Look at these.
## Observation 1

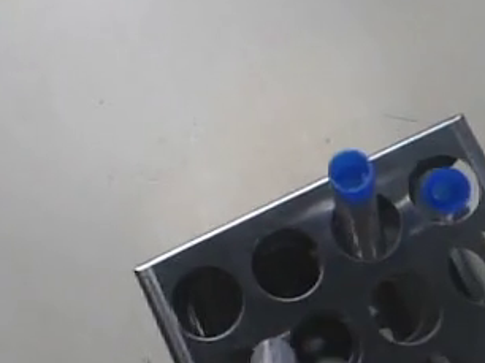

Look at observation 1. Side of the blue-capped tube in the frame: right.
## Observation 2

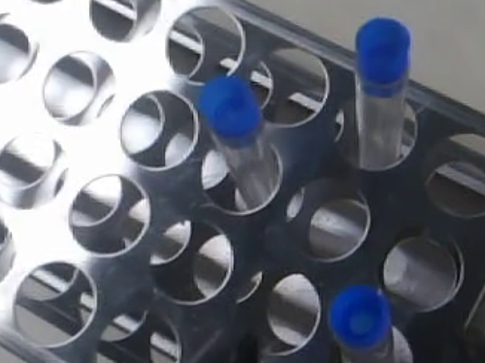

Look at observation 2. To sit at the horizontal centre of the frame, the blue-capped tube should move left.
